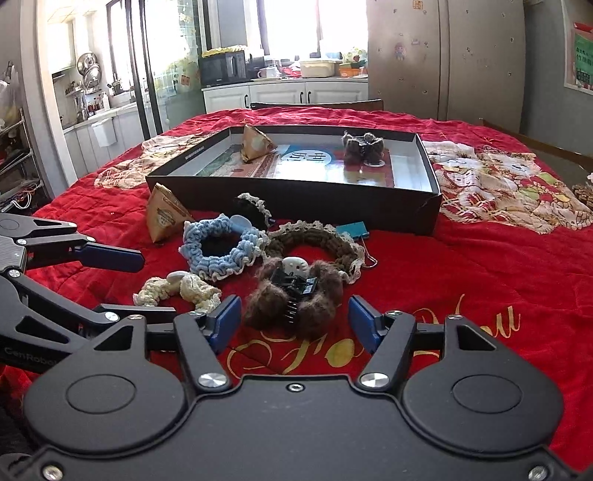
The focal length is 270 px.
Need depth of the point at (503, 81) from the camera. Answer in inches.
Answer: Approx. 39.1 inches.
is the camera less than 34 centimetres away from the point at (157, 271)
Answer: Yes.
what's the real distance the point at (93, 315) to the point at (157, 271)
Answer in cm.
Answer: Approx. 11.3 centimetres.
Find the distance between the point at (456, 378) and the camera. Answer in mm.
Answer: Approx. 50 millimetres.
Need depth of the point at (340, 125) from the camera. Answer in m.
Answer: Approx. 0.559 metres.
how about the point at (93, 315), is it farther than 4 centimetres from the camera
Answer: Yes.
